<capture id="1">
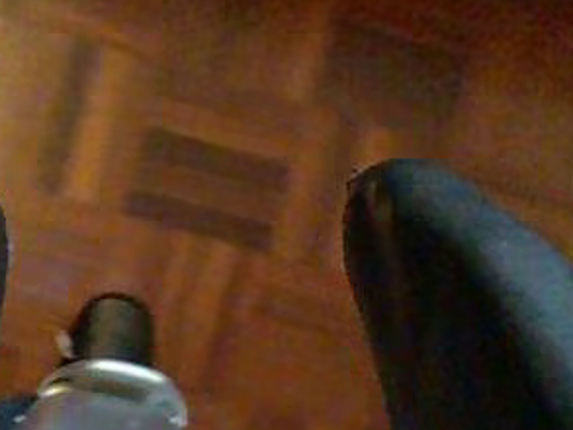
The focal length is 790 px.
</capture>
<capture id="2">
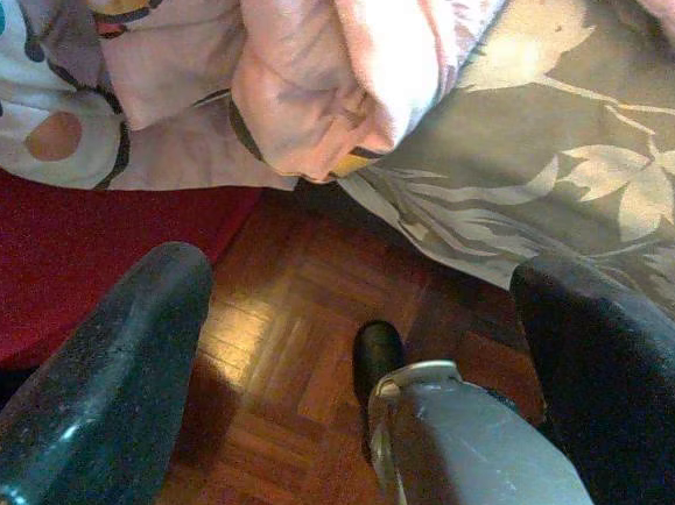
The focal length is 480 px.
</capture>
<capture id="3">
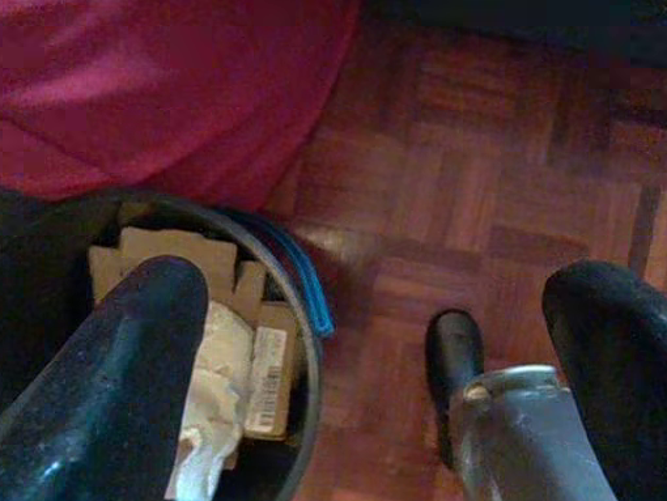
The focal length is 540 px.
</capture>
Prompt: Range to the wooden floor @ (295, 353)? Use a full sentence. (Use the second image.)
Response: In camera coordinates, the wooden floor @ (295, 353) has a depth of 0.650m.

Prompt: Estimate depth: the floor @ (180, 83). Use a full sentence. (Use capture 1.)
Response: The camera depth at the floor @ (180, 83) is 0.663m.

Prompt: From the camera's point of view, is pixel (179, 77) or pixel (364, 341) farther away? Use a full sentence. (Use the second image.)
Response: Comparing pixel (179, 77) and pixel (364, 341), the more distant object is pixel (364, 341).

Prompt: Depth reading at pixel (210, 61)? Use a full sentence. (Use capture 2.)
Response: The distance between the lens and pixel (210, 61) is 0.218m.

